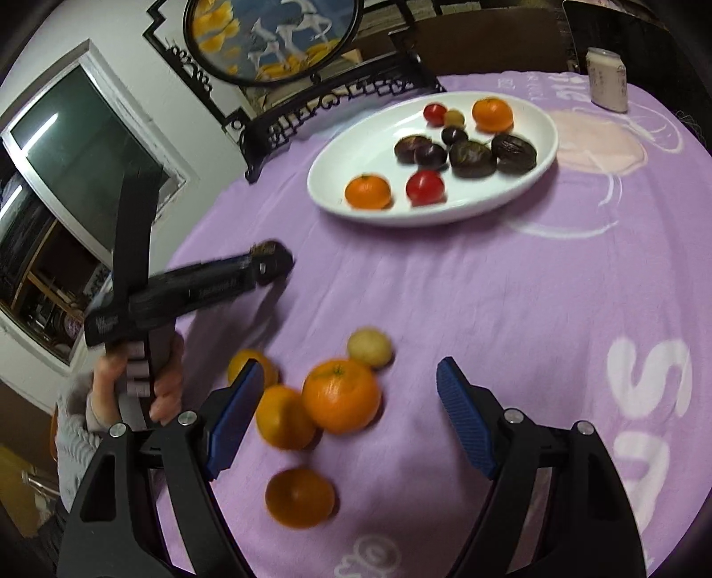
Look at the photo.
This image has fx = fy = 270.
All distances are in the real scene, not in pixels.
1. How far is point [475, 496] located from point [298, 167]?
442 millimetres
2. Give a pixel on a small yellow fruit, and its distance along the optical axis in millimeters.
[370, 346], 144 millimetres
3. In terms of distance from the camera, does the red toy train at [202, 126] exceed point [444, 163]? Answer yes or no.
can't see any red toy train
4. In three-dimensional space, how far apart are point [290, 436] and point [171, 214]?
1355 millimetres
